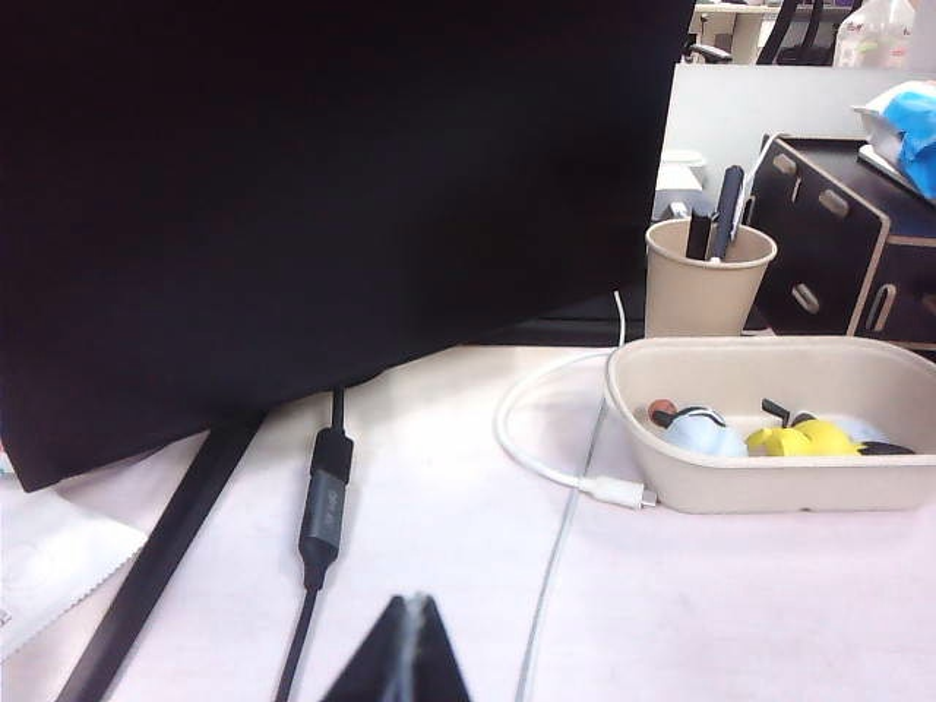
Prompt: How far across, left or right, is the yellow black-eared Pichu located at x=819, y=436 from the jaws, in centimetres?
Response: right: 18.2 cm

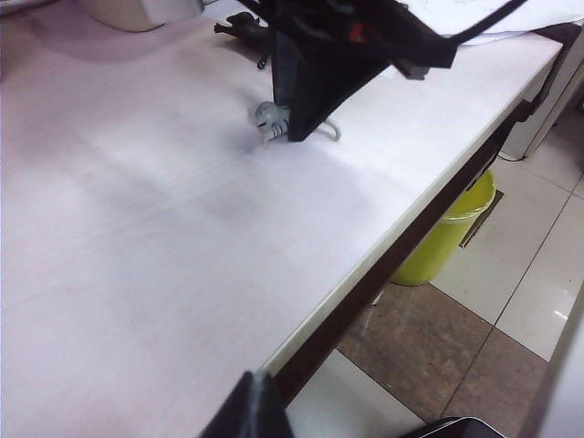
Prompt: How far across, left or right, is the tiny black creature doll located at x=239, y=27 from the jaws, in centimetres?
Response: left: 3.9 cm

